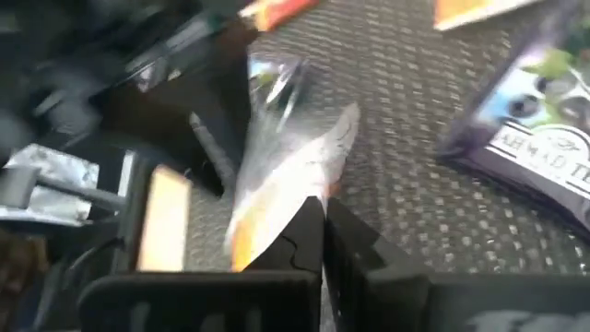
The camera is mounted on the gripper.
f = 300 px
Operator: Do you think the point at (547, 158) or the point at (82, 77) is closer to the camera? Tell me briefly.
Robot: Going with the point at (547, 158).
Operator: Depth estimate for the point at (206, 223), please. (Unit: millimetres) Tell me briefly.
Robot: It's roughly 190 mm from the lens.
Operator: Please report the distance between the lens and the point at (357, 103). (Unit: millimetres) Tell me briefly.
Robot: Approximately 150 mm.
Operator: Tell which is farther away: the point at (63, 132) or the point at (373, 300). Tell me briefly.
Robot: The point at (63, 132) is farther.
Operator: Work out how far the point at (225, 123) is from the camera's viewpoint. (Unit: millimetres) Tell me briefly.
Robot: The depth is 145 mm.
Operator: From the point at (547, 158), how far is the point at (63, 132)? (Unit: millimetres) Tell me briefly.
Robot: I'd say 198 mm.
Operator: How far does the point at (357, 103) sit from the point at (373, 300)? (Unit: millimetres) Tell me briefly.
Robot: About 107 mm.
